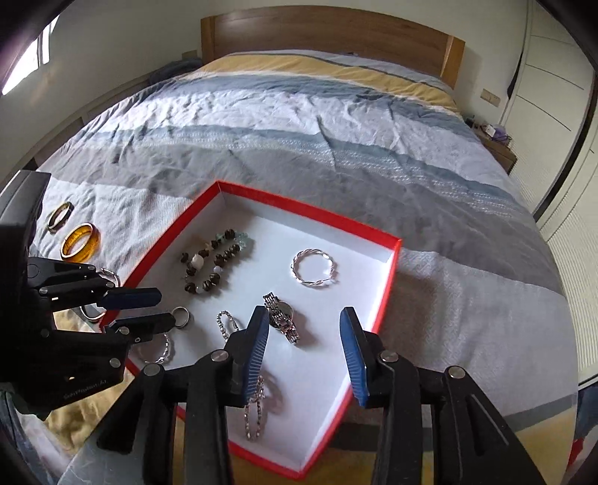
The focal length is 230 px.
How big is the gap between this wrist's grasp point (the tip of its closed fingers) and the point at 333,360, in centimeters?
6.5

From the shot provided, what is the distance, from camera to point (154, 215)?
10.14 inches

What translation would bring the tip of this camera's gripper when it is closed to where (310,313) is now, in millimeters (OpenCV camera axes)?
(4, 13, 62)

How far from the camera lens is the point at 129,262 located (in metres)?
0.212

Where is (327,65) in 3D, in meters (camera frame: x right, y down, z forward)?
(0.120, -0.967, 0.882)

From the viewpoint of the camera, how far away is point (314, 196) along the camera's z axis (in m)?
0.284

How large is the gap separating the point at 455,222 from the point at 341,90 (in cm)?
70.6

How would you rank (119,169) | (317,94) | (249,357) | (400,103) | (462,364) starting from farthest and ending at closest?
(400,103)
(317,94)
(119,169)
(462,364)
(249,357)

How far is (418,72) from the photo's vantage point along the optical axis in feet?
2.919

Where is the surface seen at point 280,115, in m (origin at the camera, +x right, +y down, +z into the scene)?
(-0.057, -0.336, 0.484)

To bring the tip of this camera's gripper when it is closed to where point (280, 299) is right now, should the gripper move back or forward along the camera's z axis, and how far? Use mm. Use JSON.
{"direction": "forward", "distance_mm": 65}

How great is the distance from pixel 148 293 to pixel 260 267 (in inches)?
4.19

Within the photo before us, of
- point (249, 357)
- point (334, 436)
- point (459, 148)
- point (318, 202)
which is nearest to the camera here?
point (249, 357)

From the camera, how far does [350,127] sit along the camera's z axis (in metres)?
0.452

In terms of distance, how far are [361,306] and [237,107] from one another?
609 mm

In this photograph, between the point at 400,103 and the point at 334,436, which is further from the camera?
the point at 400,103

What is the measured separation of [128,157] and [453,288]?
60.8cm

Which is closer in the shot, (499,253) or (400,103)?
(499,253)

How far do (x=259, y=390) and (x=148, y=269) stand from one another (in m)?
0.150

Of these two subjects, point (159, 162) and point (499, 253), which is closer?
point (499, 253)

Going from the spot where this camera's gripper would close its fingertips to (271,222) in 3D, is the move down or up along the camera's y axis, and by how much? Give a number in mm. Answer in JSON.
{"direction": "up", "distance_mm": 71}

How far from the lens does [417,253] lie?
0.232m

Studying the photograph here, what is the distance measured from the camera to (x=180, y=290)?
0.653 feet

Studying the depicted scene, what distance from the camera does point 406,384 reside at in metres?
0.062

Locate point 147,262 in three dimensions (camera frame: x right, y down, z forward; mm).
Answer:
(-149, 7, 182)

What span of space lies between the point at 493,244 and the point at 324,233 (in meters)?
0.263

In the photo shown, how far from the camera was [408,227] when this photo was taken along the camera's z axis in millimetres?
258
